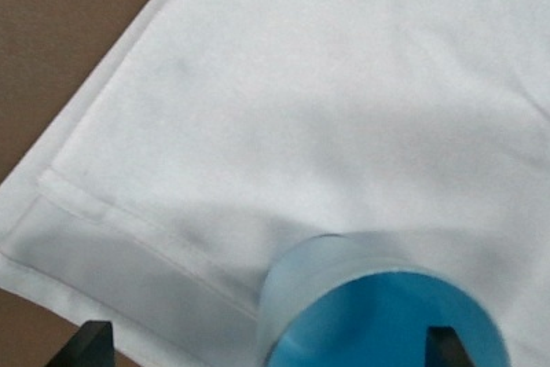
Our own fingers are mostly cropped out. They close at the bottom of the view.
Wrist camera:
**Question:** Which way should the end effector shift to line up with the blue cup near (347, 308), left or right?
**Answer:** right

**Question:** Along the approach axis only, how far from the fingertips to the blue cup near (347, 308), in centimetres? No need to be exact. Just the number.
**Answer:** 7

